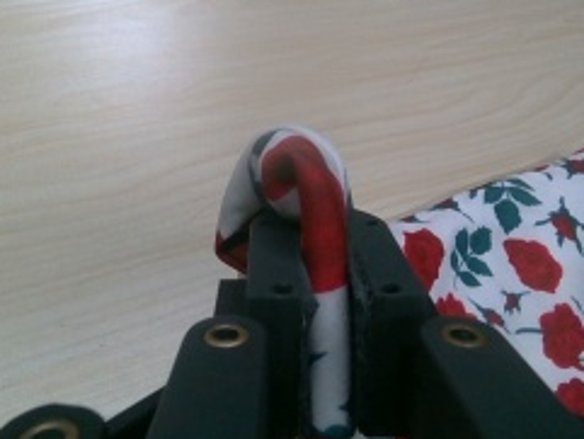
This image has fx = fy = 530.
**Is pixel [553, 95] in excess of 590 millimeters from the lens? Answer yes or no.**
no

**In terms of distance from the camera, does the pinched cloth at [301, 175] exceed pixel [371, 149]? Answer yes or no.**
no

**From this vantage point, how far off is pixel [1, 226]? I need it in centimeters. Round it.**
Somewhere near 22 centimeters.

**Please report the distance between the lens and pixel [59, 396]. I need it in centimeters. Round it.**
Around 19 centimeters.

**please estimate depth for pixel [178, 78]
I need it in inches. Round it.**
About 12 inches.

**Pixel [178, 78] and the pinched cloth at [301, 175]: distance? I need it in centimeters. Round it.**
Close to 23 centimeters.

